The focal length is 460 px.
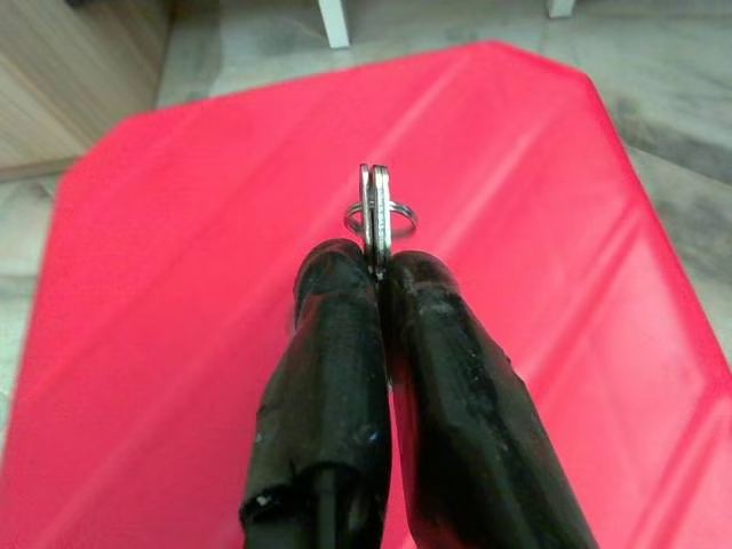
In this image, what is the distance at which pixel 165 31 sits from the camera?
2.964 ft

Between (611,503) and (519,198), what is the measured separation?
0.354 feet

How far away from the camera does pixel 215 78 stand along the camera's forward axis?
85.6 centimetres

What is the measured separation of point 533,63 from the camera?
20.7 cm

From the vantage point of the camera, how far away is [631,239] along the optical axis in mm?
164

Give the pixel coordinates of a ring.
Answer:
(376,212)

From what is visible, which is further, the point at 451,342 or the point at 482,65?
the point at 482,65

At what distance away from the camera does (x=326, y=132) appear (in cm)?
21.0

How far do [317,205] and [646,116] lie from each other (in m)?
0.708

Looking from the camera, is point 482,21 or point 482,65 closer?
point 482,65

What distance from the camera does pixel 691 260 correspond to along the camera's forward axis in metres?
0.577

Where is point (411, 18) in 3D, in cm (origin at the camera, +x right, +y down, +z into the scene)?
(9.9, -46.5, 84.1)

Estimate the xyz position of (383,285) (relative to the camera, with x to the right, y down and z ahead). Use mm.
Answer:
(5, 3, 90)

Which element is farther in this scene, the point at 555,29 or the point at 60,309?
the point at 555,29

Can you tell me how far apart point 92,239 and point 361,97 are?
139 mm

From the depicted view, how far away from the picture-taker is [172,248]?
194 millimetres

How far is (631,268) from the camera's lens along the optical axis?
159 millimetres

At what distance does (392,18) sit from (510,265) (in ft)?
2.708
